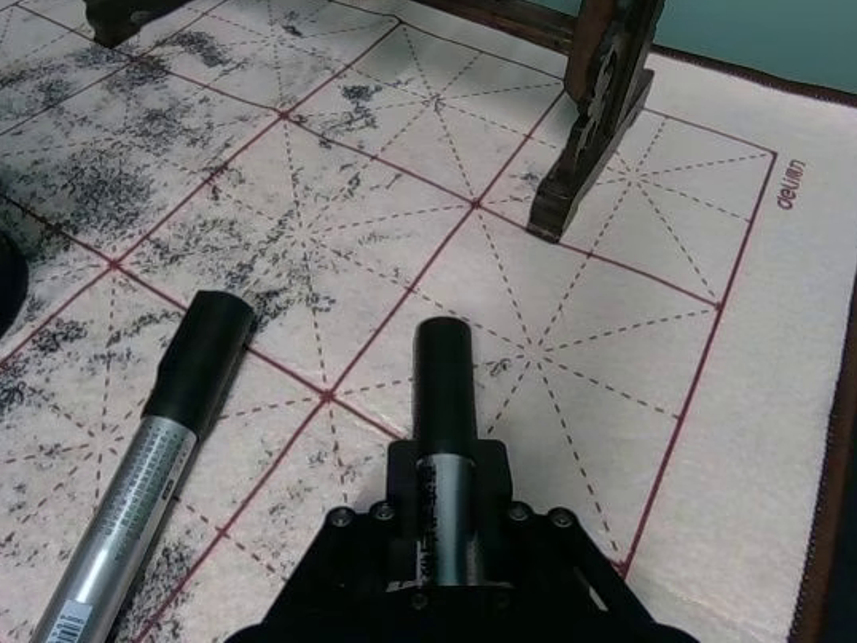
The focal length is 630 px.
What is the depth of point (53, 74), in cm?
30.6
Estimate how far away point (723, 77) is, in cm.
30.7
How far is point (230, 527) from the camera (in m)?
0.174
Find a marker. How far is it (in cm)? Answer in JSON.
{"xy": [199, 365], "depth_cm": 19.0}
